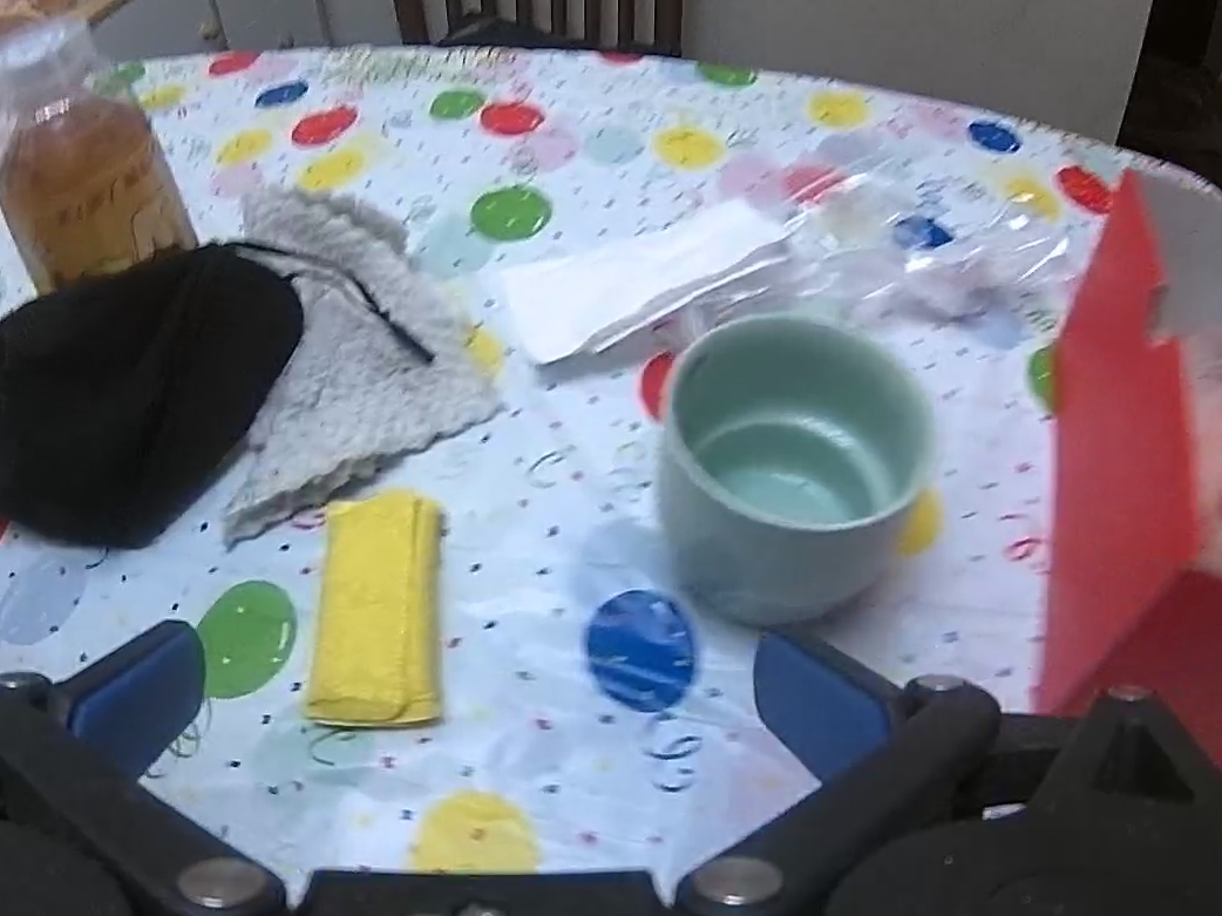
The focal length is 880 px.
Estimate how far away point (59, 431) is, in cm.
29.2
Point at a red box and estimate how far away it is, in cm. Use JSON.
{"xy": [1178, 619], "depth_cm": 16.9}
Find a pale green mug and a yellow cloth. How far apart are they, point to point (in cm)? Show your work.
Pale green mug: at (799, 434), depth ~ 29.7 cm
Yellow cloth: at (375, 645), depth ~ 27.5 cm
Difference across the image ~ 16.2 cm
Depth difference = 29.7 - 27.5 = 2.2 cm
Distance = sqrt(difference across the image**2 + depth difference**2) = sqrt(16.2**2 + 2.2**2) = 16.3 cm
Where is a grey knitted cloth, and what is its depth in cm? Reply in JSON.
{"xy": [357, 402], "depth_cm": 34.3}
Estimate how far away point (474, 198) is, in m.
0.467
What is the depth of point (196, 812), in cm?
25.3
